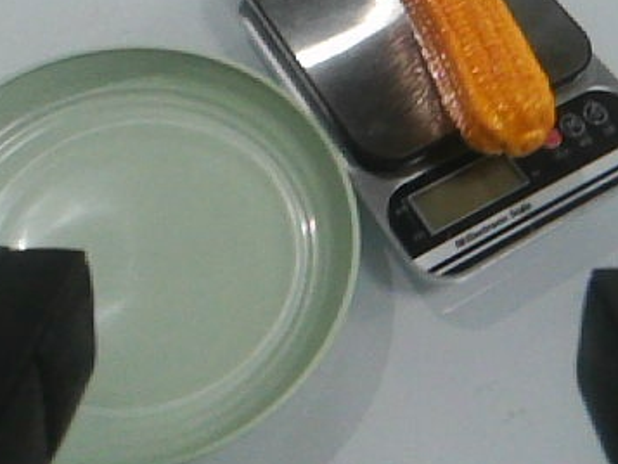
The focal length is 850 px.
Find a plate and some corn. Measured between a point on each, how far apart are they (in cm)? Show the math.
Plate: at (165, 163), depth ≈ 39.9 cm
Corn: at (483, 68), depth ≈ 35.8 cm
Offset across the image ≈ 14.9 cm
Depth offset = 39.9 − 35.8 = 4.1 cm
Distance = √(offset across the image² + depth offset²) = √(14.9² + 4.1²) = 15.5 cm
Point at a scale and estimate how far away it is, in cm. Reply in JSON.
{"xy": [326, 21], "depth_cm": 41.1}
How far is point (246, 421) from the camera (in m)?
0.32
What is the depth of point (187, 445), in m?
0.32
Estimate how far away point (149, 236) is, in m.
0.38
